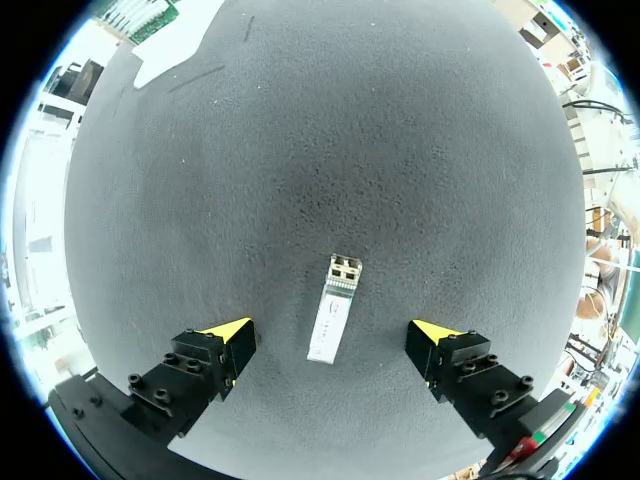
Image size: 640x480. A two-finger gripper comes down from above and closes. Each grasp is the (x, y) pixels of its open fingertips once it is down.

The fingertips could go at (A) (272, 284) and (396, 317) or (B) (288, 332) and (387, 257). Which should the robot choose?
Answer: A

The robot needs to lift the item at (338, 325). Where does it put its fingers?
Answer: [[295, 302], [369, 318]]

